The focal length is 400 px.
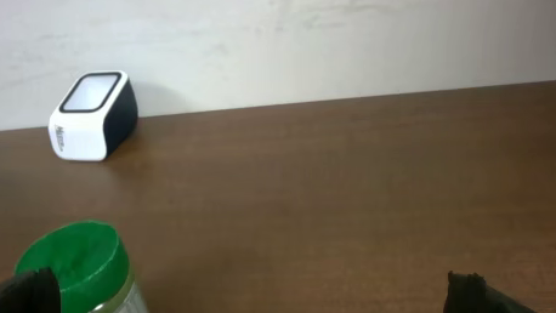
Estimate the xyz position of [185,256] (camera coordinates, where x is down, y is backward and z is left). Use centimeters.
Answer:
(9.1, -35.2, 8.5)

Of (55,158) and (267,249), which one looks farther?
(55,158)

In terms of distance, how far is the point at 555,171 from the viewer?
1.388ft

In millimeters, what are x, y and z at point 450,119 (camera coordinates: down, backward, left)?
(-49, -537, -224)

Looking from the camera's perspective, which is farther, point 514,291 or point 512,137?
point 512,137

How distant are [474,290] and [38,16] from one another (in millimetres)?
657

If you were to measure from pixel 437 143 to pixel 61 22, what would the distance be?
0.55 m

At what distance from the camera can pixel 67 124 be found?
0.50 meters

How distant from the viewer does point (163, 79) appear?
0.60m

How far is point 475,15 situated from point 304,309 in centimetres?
48.1

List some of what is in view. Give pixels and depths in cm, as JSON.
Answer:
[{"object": "jar", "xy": [86, 291], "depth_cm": 22.2}, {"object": "scanner", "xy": [92, 115], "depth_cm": 49.9}]

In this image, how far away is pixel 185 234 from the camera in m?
0.38

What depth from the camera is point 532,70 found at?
0.61 meters

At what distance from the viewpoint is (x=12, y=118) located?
636 mm

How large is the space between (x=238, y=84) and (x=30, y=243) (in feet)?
1.18

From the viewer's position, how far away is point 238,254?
0.35 meters

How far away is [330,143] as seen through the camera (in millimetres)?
509

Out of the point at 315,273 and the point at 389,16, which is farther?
the point at 389,16
